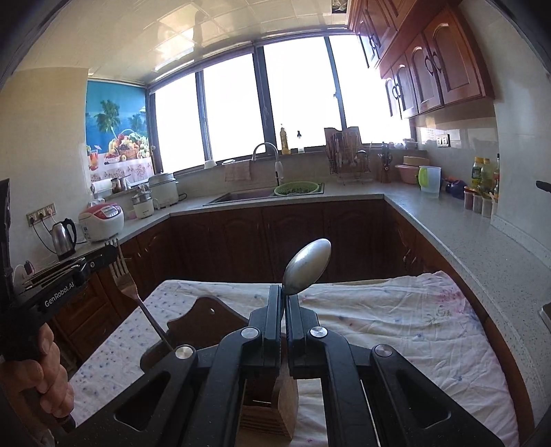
Question: From where the camera stands, is the fork @ (x=121, y=271) or the floral tablecloth @ (x=396, y=319) closer?
Options: the floral tablecloth | the fork
Answer: the fork

Question: The metal spoon @ (x=307, y=266) to the floral tablecloth @ (x=396, y=319), how far?
Options: 315 millimeters | 1669 millimeters | 957 millimeters | 549 millimeters
Answer: 315 millimeters

Question: For the metal spoon @ (x=307, y=266) and point (x=302, y=163), which is farther from the camera?
Options: point (x=302, y=163) | the metal spoon @ (x=307, y=266)
Answer: point (x=302, y=163)

Question: I'd like to know which is nearer the camera: the wooden utensil holder @ (x=207, y=319) or point (x=255, y=89).
Options: the wooden utensil holder @ (x=207, y=319) | point (x=255, y=89)
Answer: the wooden utensil holder @ (x=207, y=319)

Question: Compute the depth of point (x=206, y=215) in camera coordinates.
Options: 276 millimeters | 602 millimeters | 2873 millimeters | 1315 millimeters
Answer: 1315 millimeters

Question: How far back from the lens is point (x=379, y=93)?
Options: 881 millimeters | 578 millimeters | 1345 millimeters
Answer: 1345 millimeters

Question: quick q: point (x=332, y=194) farther from cam than point (x=204, y=356)?
Options: No | Yes
Answer: Yes

Question: Camera distance of point (x=162, y=98)?
Options: 1743 millimeters | 897 millimeters
Answer: 1743 millimeters

